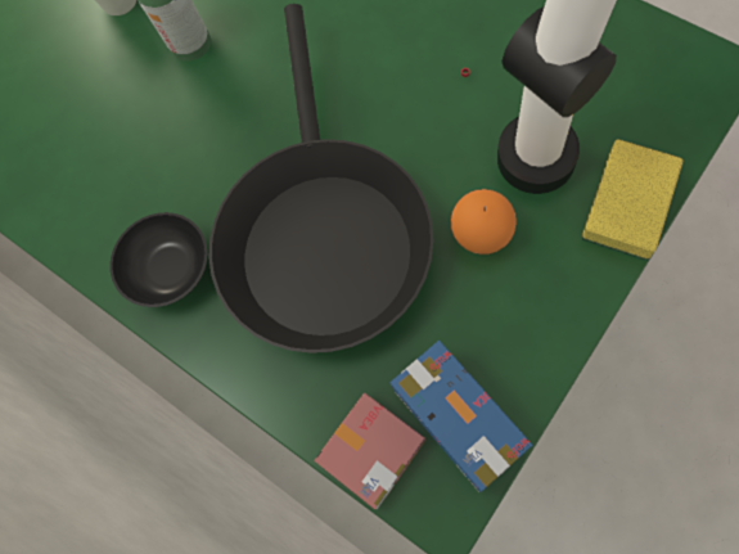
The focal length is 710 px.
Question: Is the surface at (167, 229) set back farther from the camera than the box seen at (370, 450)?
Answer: Yes

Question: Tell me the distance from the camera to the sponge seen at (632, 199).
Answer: 73.2 centimeters

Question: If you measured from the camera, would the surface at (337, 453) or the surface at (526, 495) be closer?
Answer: The surface at (337, 453)

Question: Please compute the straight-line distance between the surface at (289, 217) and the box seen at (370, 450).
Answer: 27.6 centimeters

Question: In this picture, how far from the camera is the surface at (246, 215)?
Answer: 79.6 centimeters

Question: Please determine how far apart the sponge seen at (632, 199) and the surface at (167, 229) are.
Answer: 51.2 centimeters

